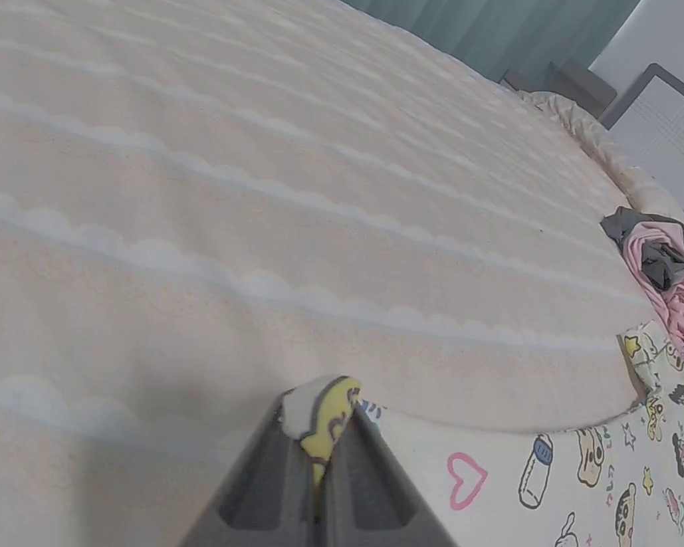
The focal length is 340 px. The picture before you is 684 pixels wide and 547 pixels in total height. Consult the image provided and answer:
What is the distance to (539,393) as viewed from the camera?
0.221 meters

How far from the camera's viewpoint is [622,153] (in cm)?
83.8

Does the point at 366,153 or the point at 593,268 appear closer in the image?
the point at 366,153

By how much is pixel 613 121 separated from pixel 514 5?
0.636m

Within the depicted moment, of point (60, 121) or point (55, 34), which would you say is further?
point (55, 34)

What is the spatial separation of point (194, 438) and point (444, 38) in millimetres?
1451

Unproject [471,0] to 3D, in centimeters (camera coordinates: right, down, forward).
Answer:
(50.7, -98.0, 99.6)

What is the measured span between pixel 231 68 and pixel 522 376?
14.06 inches

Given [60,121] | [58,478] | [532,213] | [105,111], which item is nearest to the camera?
[58,478]

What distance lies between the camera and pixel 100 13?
0.246 metres

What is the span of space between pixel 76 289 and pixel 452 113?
54.7 cm

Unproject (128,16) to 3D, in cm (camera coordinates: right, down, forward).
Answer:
(-22.9, -27.0, 26.5)

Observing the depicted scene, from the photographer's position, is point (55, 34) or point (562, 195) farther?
point (562, 195)

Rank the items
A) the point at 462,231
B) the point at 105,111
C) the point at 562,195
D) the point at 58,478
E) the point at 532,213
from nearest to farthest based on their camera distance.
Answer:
the point at 58,478, the point at 105,111, the point at 462,231, the point at 532,213, the point at 562,195

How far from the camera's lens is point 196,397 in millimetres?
128

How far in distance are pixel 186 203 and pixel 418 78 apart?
1.743ft

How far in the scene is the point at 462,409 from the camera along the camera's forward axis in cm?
18.6

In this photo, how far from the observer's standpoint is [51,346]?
10.8 centimetres

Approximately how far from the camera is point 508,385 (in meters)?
0.212

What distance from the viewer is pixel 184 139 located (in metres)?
0.203

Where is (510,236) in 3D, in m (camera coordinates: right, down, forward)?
(0.170, -0.033, 0.332)

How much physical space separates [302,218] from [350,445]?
15.8 cm

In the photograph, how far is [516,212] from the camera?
379 millimetres
